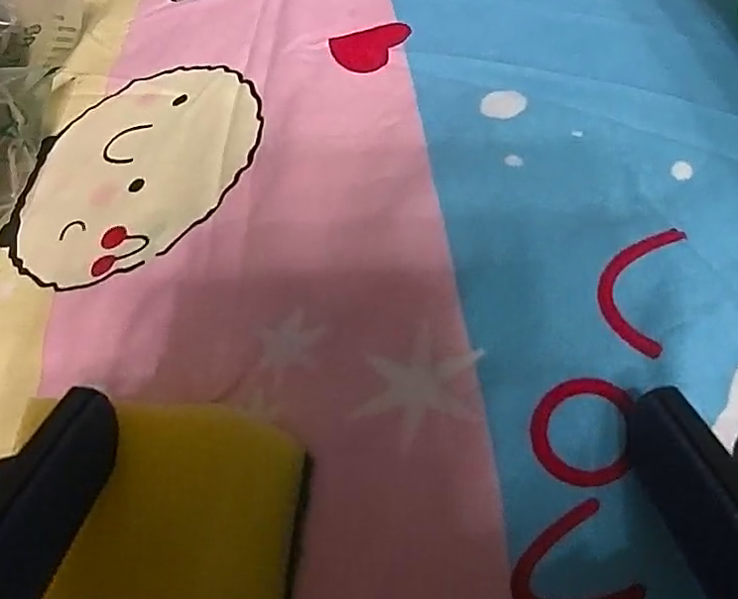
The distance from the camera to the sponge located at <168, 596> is 9.9 centimetres.
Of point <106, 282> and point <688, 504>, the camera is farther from point <106, 282>.
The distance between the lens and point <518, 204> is 14.0 centimetres.
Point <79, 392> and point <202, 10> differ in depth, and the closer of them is point <79, 392>.
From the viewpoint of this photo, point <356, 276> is 14.3 centimetres away.
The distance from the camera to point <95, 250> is 17.3 centimetres.
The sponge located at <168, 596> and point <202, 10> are 22.4 centimetres apart.
